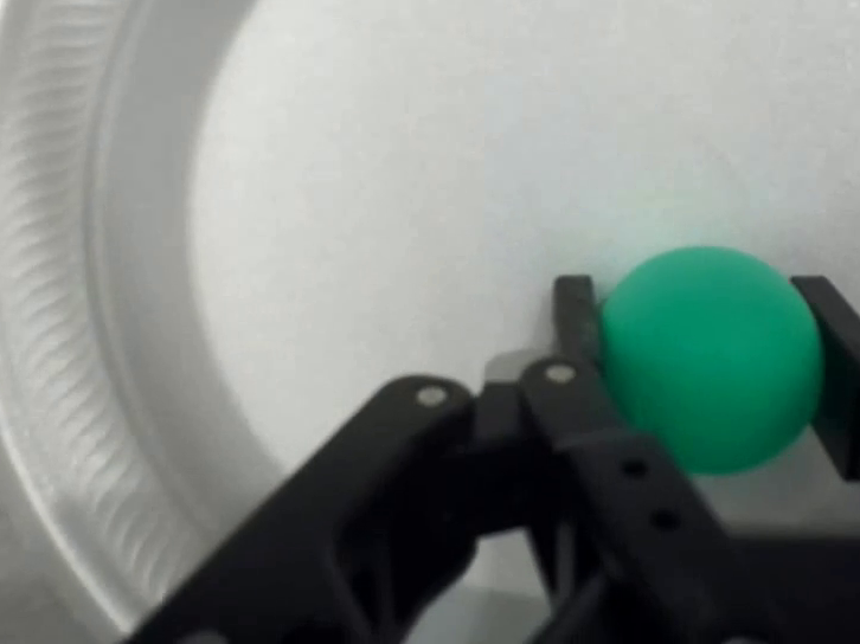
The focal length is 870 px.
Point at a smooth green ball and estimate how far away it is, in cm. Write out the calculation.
Pixel: (712, 359)
Edges: (658, 255), (769, 460)
Size in pixels = √((769 - 658)² + (460 - 255)²) = 233 px
Actual size ≈ 3.8 cm
Depth = focal length × actual size / size in pixels = 870 × 3.8 / 233 = 14.2 cm
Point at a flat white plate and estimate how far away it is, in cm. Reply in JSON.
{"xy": [429, 63], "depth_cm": 17.3}
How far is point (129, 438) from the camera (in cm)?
16.6
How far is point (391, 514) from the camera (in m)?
0.101
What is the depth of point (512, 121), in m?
0.173
